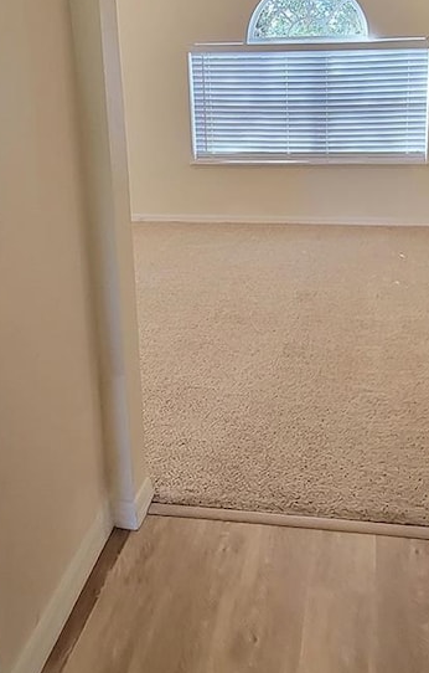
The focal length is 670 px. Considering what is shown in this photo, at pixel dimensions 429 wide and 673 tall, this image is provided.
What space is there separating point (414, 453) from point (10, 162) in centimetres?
177

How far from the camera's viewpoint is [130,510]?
225 centimetres

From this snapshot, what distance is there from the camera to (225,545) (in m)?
2.17

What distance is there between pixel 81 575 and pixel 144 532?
27 cm

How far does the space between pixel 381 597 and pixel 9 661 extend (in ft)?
3.17

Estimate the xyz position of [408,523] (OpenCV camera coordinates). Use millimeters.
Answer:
(613, 576, 2197)

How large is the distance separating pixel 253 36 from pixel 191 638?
4.82m

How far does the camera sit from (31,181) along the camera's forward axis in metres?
1.59

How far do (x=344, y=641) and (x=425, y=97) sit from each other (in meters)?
4.59

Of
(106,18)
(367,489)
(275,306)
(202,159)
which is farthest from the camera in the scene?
(202,159)

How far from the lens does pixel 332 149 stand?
559 centimetres

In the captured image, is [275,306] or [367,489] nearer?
[367,489]

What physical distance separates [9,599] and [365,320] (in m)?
2.51

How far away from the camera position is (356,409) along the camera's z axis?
2.82 meters

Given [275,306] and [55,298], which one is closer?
[55,298]

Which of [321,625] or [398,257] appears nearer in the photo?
[321,625]

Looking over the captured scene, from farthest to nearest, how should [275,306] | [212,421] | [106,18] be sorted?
[275,306]
[212,421]
[106,18]

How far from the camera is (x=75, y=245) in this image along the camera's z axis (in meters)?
1.86

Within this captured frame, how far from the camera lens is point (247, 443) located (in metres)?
2.62

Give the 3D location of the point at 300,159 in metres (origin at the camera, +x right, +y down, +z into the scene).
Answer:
(0.75, -1.53, 5.63)

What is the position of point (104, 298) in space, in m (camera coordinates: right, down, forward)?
(-0.33, -0.12, 2.01)

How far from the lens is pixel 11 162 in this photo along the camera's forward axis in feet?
4.91

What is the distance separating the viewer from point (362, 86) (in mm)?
5344
